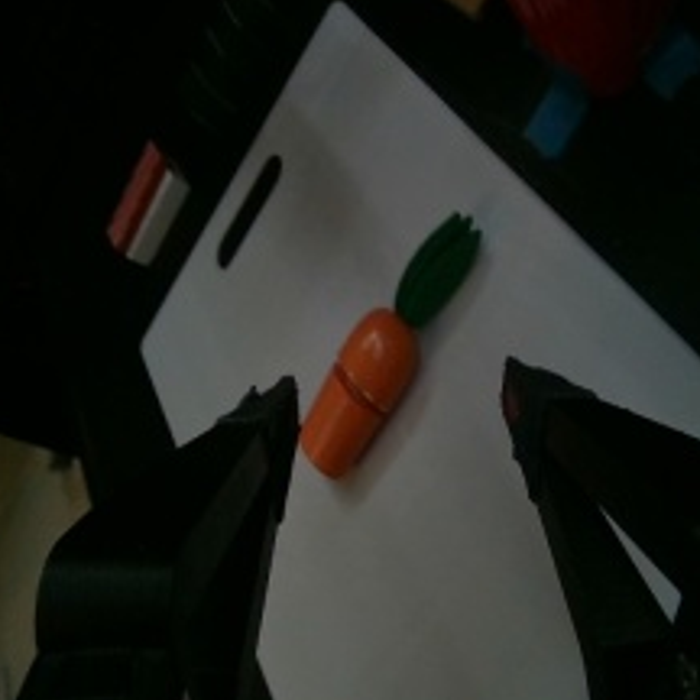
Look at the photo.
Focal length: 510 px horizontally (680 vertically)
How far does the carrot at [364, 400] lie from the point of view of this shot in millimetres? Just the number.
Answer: 280
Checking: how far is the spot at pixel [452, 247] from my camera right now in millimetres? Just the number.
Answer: 270
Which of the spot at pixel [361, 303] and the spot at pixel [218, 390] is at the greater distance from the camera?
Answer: spot at pixel [218, 390]
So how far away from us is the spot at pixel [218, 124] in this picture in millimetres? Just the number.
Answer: 427
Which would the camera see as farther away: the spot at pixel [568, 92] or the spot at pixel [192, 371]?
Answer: spot at pixel [192, 371]
